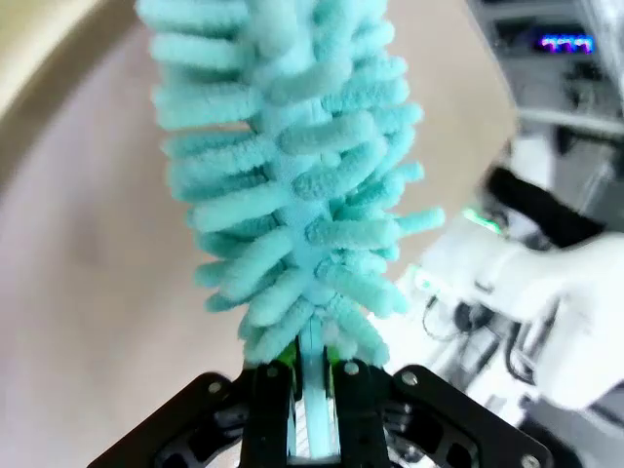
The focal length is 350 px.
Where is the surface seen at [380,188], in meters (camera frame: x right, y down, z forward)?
(0.023, -0.017, 0.119)

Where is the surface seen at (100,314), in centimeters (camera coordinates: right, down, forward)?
(-20.4, 7.3, 29.5)

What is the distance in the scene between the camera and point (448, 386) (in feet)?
0.313

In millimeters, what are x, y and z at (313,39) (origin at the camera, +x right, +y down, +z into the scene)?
(0, -57, 91)

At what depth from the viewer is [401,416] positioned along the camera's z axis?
97 mm

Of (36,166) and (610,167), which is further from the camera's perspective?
(610,167)

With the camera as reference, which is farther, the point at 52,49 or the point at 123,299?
the point at 123,299

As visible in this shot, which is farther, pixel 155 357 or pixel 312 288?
pixel 155 357

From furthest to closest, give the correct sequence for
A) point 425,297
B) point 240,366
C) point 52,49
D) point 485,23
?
point 485,23
point 425,297
point 240,366
point 52,49

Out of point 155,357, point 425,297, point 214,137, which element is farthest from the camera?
point 425,297

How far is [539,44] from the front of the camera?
4.274ft

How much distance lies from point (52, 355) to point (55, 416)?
93 mm

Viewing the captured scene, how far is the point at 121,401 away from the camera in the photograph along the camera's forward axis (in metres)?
0.329

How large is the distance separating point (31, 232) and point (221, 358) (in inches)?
9.38

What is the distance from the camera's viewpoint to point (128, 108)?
0.832 feet

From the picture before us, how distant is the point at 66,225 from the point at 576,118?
1.921 meters

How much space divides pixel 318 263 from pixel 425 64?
1.135 ft

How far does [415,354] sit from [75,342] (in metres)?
0.680

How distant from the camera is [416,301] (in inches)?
26.78

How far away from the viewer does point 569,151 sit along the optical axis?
6.903ft

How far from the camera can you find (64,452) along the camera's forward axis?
0.310 m

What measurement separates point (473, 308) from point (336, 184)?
795 mm

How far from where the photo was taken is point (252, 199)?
0.329 feet
